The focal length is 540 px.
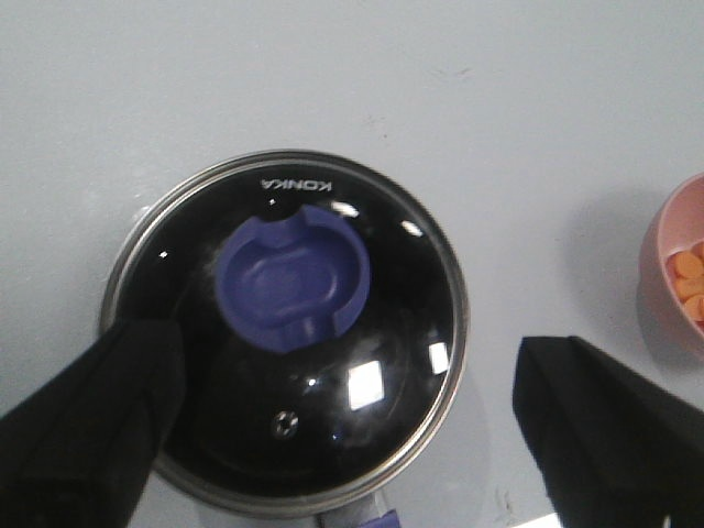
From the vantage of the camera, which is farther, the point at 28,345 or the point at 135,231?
the point at 28,345

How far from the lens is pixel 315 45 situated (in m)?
0.432

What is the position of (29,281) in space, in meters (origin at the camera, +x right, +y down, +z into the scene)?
(-0.202, 0.026, 0.339)

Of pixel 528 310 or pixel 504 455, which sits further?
pixel 528 310

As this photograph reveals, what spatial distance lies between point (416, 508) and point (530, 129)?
0.928ft

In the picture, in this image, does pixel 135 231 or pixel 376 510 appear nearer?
pixel 376 510

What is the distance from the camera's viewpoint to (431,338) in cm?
26.2

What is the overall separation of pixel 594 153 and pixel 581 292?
0.382 ft

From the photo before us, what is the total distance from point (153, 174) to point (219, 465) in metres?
0.218

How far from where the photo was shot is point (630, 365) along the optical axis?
0.353 m

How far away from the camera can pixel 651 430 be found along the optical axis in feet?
0.247

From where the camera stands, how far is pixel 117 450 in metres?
0.074

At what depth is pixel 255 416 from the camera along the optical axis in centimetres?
23.3

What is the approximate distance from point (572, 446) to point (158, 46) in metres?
0.420

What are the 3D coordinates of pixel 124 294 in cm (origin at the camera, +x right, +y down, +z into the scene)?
(-10.7, 2.6, 25.5)

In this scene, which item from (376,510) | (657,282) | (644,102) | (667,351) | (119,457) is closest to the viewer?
(119,457)

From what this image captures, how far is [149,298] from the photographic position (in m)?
0.257

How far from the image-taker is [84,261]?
347mm

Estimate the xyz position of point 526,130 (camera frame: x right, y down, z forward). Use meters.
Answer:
(0.135, -0.085, 0.421)

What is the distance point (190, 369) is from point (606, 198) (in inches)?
12.55

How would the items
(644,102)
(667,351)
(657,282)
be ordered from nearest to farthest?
1. (657,282)
2. (667,351)
3. (644,102)

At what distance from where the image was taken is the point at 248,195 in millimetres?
281
